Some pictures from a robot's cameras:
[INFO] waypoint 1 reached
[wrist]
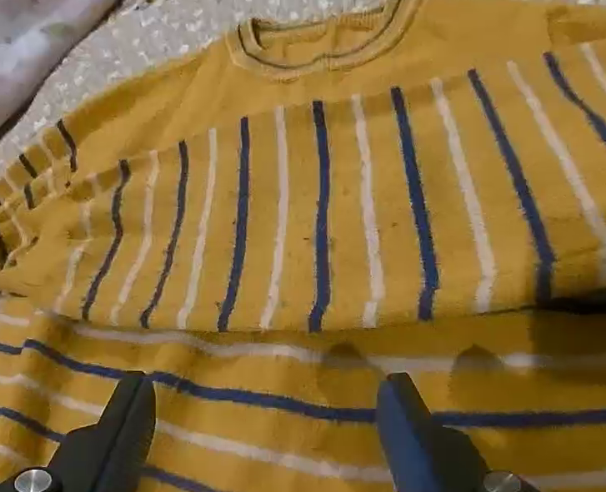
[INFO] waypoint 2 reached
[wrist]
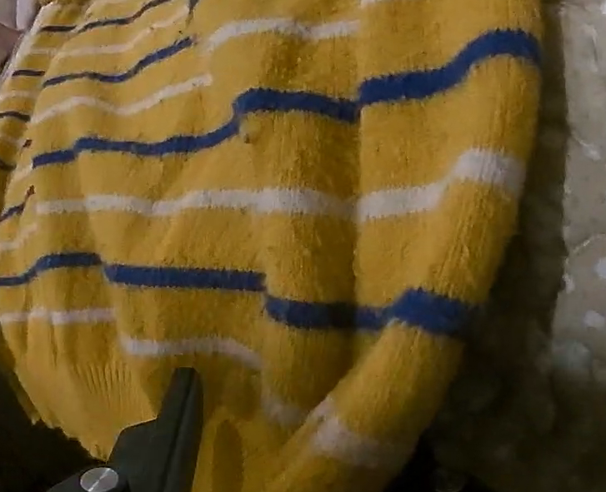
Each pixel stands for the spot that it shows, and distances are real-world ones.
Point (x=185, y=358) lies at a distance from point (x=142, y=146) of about 7.0 centimetres.
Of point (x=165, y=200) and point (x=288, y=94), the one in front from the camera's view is point (x=288, y=94).
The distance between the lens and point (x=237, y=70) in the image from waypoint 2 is 11.4 centimetres.
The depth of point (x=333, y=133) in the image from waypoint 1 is 25.5 centimetres.
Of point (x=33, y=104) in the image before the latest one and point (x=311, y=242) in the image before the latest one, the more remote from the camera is point (x=33, y=104) in the image before the latest one.
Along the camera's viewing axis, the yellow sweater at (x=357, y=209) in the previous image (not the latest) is 21.9 centimetres out.
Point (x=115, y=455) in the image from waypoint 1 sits 8.6 centimetres from the camera.
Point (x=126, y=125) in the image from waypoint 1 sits 38.0 centimetres from the camera.
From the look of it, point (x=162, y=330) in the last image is 11.8 centimetres from the camera.
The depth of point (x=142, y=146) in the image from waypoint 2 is 14.9 centimetres.
